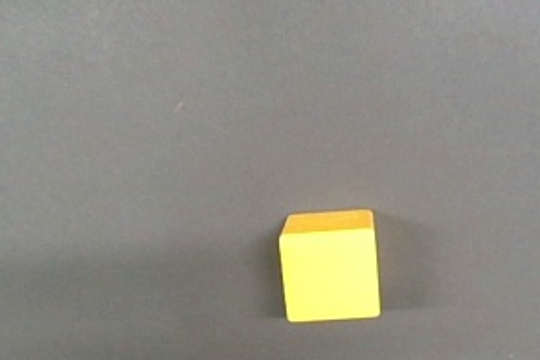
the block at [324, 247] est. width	2.0 inches
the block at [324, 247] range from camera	14.6 inches
